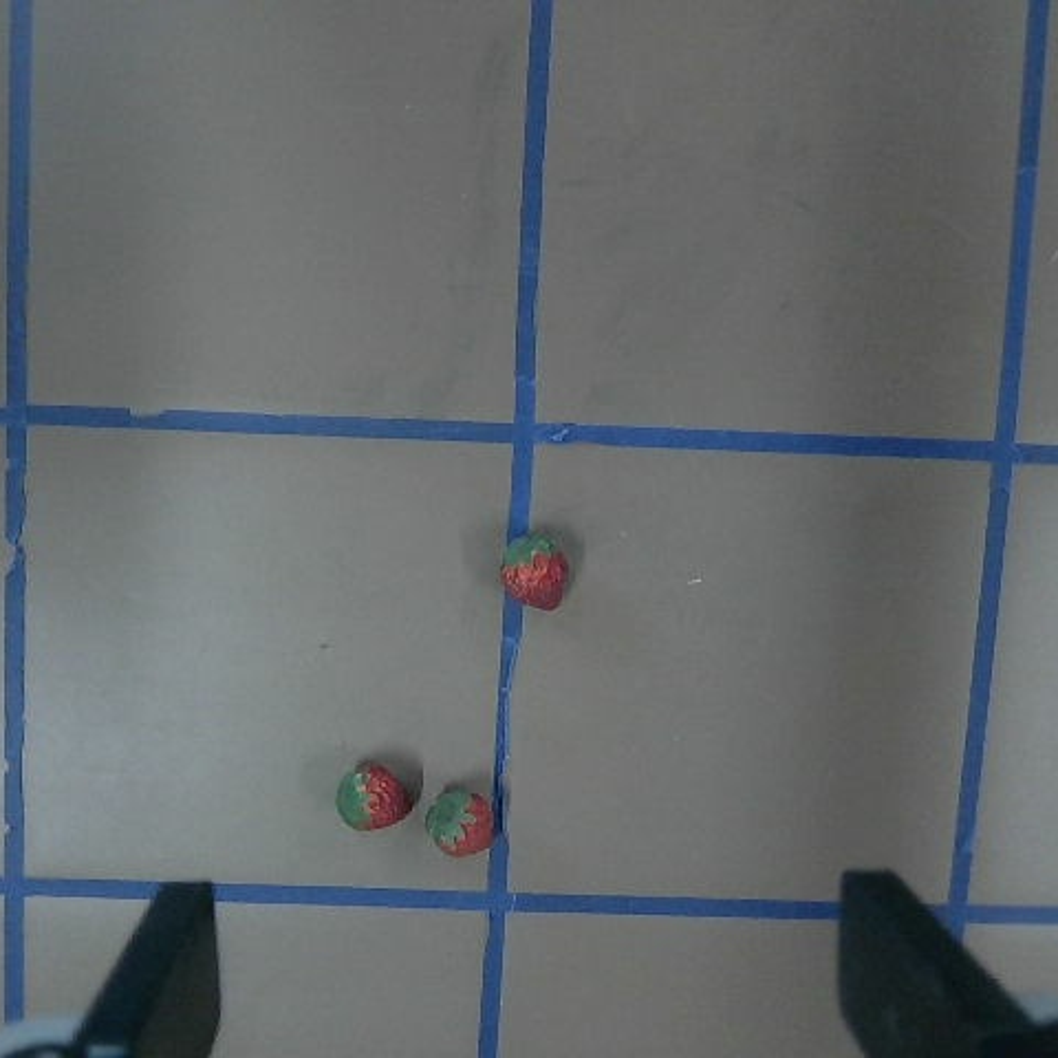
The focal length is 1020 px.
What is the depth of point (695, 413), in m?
0.49
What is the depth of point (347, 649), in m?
0.50
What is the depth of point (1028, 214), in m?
0.49
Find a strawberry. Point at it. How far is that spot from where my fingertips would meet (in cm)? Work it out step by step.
Where the fingertips would meet: at (521, 901), depth ≈ 16.0 cm
Strawberry: at (536, 567), depth ≈ 47.2 cm
Forward = object depth - fingertip depth = 47.2 - 16.0 = 31.2 cm
Right of the fingertips ≈ 3.1 cm
Down from the fingertips ≈ -4.2 cm
Distance = √(forward² + right² + down²) = √(31.2² + 3.1² + (-4.2)²) = 31.6 cm
